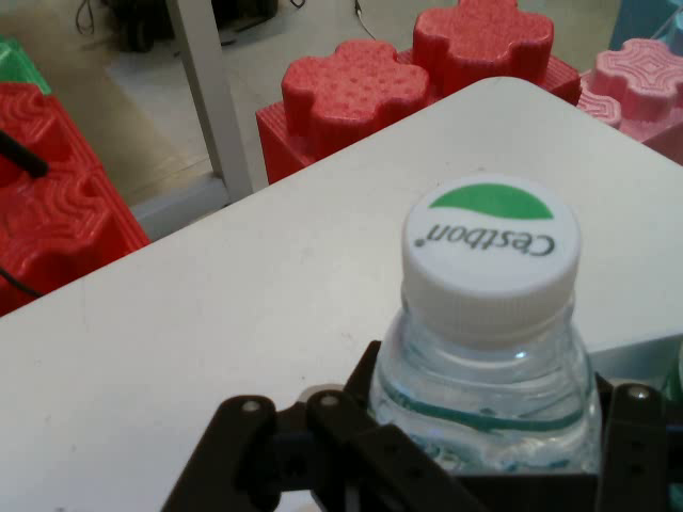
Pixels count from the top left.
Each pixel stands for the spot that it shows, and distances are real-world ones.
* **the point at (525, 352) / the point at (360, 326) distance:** 22 centimeters.
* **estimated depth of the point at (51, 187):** 53 centimeters.
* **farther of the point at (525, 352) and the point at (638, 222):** The point at (638, 222).
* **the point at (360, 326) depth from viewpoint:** 35 centimeters.
